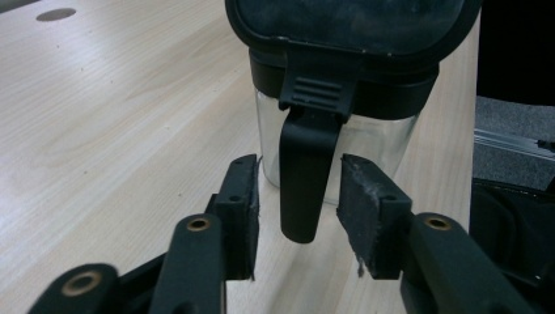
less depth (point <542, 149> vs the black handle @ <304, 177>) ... the black handle @ <304, 177>
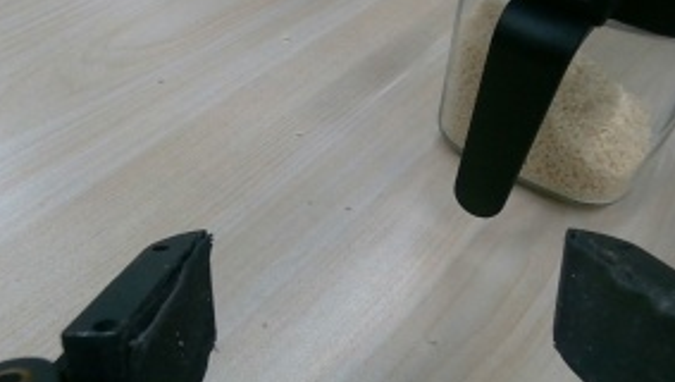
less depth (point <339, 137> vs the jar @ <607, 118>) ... the jar @ <607, 118>
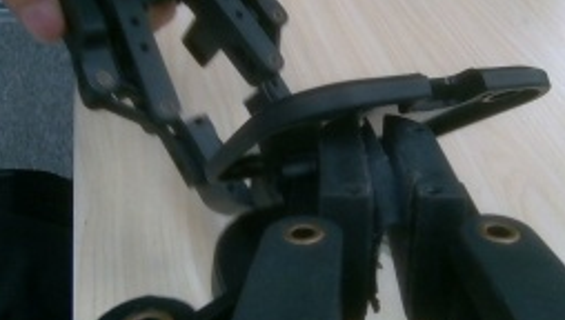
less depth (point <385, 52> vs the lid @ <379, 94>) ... the lid @ <379, 94>
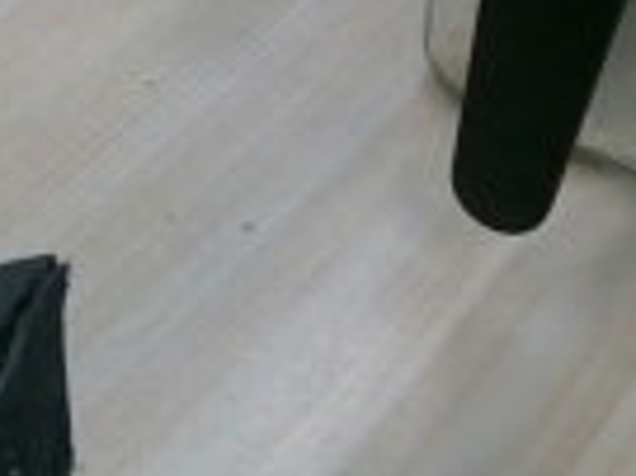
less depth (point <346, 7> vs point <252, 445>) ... point <252, 445>
